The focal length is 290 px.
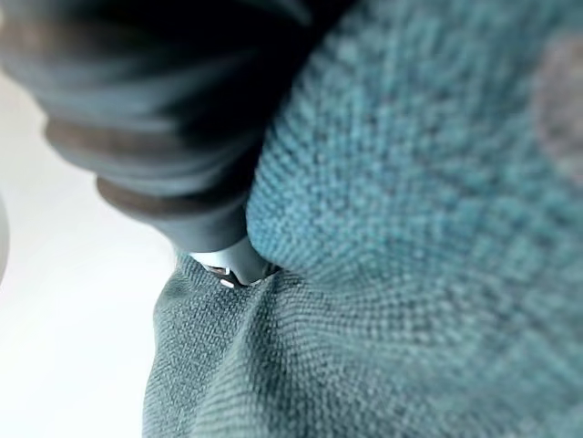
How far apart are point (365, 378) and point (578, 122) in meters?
0.06

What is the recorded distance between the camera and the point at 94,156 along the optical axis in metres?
0.07

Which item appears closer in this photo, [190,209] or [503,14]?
[503,14]

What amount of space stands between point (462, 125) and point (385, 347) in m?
0.05

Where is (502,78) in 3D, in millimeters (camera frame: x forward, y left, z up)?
(44, -35, 24)

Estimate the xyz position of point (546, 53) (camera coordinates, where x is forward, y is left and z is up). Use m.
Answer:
(0.040, -0.038, 0.026)

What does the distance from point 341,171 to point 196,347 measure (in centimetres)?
7.9

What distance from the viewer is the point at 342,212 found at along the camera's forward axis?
65 mm

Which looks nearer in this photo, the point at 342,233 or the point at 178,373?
the point at 342,233

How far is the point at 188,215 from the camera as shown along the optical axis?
7.9cm

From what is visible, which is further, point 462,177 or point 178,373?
point 178,373

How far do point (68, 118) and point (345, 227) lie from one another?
0.07m

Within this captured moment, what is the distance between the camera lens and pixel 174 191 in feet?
0.24

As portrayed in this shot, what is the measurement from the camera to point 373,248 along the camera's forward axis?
0.06 metres

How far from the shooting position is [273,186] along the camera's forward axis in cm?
7.5

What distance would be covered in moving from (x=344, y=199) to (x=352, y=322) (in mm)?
32

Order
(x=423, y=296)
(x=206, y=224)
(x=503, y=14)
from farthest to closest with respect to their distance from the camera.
1. (x=206, y=224)
2. (x=423, y=296)
3. (x=503, y=14)

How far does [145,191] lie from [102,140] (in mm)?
15

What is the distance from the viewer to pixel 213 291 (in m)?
0.10

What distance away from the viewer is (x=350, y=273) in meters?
0.07

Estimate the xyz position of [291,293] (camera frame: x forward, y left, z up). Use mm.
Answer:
(87, -4, -18)

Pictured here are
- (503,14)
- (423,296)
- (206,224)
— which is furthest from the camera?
(206,224)

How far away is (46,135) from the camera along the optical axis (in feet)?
0.24
